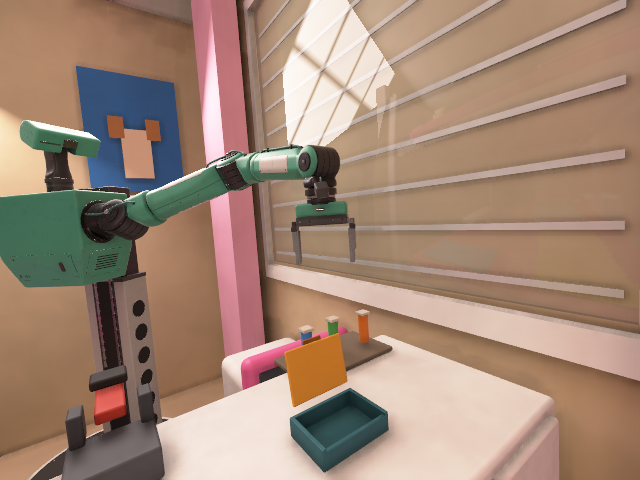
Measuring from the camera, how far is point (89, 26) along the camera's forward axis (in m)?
1.800

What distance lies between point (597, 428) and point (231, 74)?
1819 millimetres

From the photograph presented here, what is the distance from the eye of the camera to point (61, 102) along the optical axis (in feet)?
5.692

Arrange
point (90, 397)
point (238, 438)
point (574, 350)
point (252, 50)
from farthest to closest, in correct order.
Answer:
point (90, 397)
point (252, 50)
point (574, 350)
point (238, 438)

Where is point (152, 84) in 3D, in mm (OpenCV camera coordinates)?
(-1088, -1010, 1976)

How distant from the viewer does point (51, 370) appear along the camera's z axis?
1737mm

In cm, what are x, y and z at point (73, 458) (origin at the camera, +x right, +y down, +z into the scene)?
(-36.2, 32.0, 44.6)

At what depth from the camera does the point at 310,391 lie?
549mm

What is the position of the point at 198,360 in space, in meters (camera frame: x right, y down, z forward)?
(-0.879, 0.872, 2.202)

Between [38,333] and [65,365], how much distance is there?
0.781 feet

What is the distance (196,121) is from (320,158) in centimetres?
189.2

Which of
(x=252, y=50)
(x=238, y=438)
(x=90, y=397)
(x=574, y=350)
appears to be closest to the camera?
(x=238, y=438)

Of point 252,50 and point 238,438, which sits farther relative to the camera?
point 252,50

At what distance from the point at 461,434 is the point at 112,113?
2298mm

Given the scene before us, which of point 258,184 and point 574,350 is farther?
point 258,184

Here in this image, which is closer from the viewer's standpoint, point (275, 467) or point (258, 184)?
point (275, 467)

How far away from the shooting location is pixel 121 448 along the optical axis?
1.509 ft

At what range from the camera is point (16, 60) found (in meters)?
1.626

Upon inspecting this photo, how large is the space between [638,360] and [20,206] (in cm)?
155.0

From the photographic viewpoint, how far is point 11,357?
1641 mm

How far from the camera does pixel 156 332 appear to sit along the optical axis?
80.36 inches

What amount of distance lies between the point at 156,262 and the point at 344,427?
188.6 centimetres

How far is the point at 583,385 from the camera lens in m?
0.592
